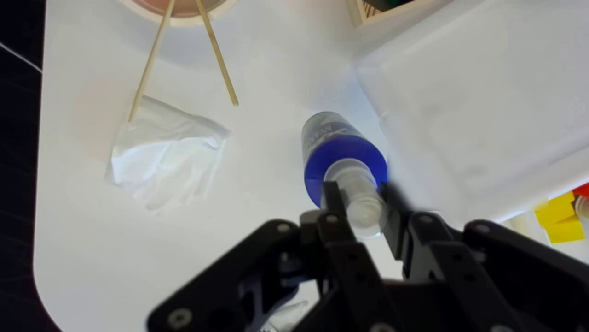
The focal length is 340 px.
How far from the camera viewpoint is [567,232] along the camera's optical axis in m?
0.407

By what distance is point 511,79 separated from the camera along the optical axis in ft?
1.165

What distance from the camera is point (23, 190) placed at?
49.65 inches

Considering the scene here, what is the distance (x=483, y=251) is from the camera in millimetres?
115

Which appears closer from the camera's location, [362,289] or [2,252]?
[362,289]

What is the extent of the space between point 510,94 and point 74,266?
0.562 metres

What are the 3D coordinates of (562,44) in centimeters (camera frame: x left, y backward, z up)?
(-27.4, -35.0, 12.7)

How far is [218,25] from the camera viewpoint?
0.357m

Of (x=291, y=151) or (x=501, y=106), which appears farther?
(x=291, y=151)

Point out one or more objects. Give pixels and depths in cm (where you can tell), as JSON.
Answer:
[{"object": "clear lid", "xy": [366, 213]}, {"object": "clear plastic bin", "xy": [483, 92]}, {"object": "crumpled white tissue", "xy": [167, 155], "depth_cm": 38.7}]

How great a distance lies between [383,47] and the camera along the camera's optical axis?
358 millimetres

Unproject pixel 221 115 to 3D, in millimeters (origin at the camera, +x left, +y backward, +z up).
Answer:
(87, -388, 59)

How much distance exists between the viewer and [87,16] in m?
0.358

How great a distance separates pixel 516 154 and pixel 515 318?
0.261 metres

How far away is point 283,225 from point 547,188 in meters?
0.254

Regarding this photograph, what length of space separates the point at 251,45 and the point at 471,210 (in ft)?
0.884

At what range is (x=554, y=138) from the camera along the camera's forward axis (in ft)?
0.930

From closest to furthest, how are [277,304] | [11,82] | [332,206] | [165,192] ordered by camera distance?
[277,304] < [332,206] < [165,192] < [11,82]
